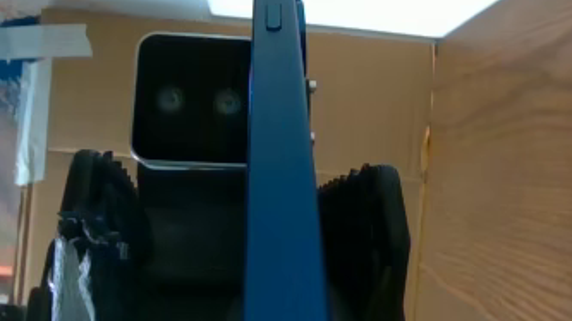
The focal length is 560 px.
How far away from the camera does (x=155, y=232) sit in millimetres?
161

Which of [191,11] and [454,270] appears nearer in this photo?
[454,270]

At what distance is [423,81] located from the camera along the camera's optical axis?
87.3cm

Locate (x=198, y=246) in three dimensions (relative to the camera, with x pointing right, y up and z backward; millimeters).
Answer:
(-25, -24, -157)

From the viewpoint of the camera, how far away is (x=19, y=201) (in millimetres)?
840

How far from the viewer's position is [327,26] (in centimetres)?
89.0

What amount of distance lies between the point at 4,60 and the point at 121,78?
18.3 cm

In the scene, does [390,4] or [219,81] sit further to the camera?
[390,4]

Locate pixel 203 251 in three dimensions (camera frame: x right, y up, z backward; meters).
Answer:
(-0.023, -0.025, -0.157)

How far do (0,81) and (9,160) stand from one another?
0.122 meters

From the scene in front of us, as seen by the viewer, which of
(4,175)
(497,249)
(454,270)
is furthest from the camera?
(4,175)

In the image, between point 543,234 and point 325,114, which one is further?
point 325,114

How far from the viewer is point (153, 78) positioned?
6.87 inches

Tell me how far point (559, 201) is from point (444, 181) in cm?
29.9

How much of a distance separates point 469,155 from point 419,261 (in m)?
0.230

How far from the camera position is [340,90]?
87.6 centimetres

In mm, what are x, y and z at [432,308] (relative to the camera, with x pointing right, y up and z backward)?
(199, -202, -776)

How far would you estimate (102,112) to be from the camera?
84.2 cm

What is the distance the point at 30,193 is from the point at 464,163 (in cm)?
62.8

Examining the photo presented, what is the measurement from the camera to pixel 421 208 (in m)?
0.863

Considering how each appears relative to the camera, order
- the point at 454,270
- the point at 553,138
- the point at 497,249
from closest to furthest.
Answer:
1. the point at 553,138
2. the point at 497,249
3. the point at 454,270

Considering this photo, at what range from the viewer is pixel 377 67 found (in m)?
0.876

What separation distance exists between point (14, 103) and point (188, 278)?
2.623ft
